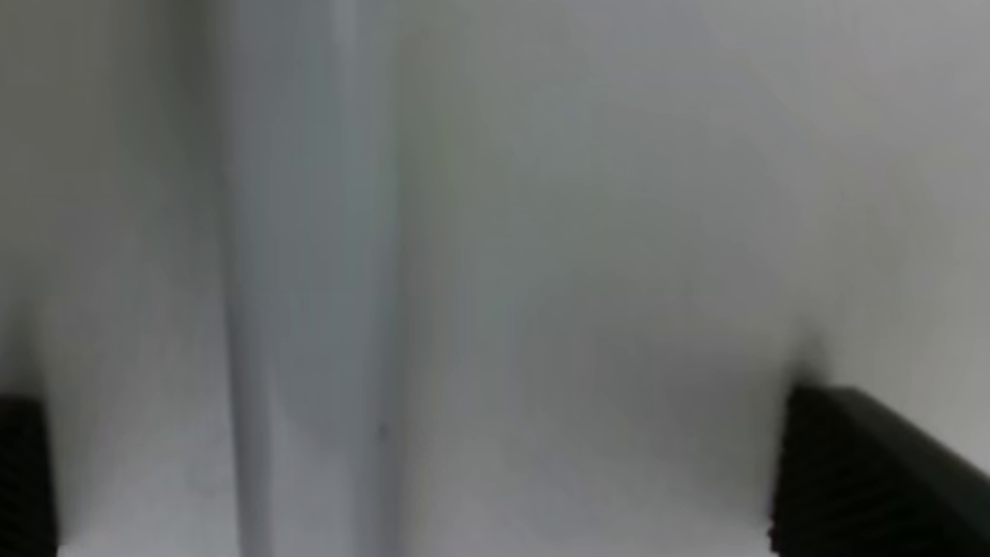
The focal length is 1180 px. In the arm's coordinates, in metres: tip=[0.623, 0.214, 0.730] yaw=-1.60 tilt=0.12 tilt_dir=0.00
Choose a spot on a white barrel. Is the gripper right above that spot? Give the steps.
White barrel: at (310, 259)
Where the gripper would land: (409, 434)
Gap right in the picture ≈ -0.010 m
Gap up in the picture ≈ 0.024 m
Picture right, in the arm's axes = (cos(yaw), sin(yaw)) = (cos(-1.60), sin(-1.60)) = (-0.029, -1.000)
Picture up, in the arm's axes = (-sin(yaw), cos(yaw)) = (1.000, -0.029)
Move = gap right * picture right + gap up * picture up = -0.010 * (-0.029, -1.000) + 0.024 * (1.000, -0.029) = (0.024, 0.009) m
Goal = tip + move = (0.623, 0.214) + (0.024, 0.009) = (0.647, 0.223) m
Distance to move = sqrt(0.024^2 + 0.009^2) = 0.026 m
Lined up (within 0.02 m)? 0.026 >= 0.02, so no
